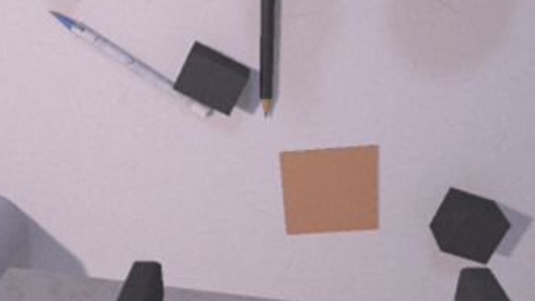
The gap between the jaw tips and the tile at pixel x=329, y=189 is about 338mm.
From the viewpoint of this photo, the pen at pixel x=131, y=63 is 414mm away.
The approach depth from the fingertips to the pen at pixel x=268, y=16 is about 296mm.
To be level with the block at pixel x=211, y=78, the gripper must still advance 279mm.
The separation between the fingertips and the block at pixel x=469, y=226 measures 338mm.
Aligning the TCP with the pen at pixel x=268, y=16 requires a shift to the left.
